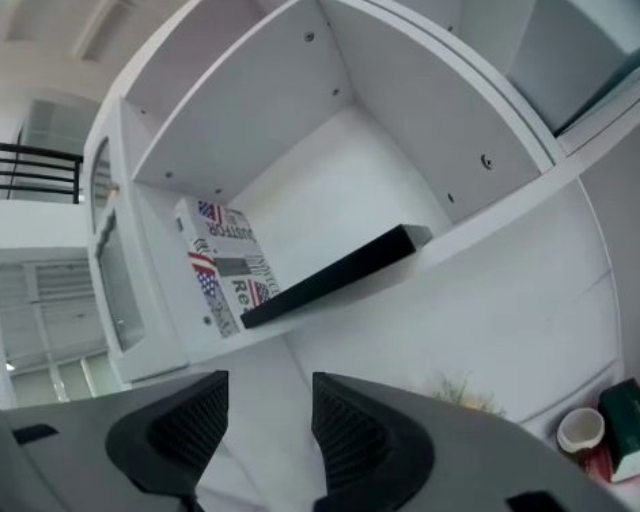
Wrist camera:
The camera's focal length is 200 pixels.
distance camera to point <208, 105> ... 24.0 centimeters
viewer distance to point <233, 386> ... 24.4 centimeters
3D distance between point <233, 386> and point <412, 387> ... 33.2 centimeters
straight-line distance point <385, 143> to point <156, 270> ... 45.1 centimeters
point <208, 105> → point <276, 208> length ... 24.4 centimeters
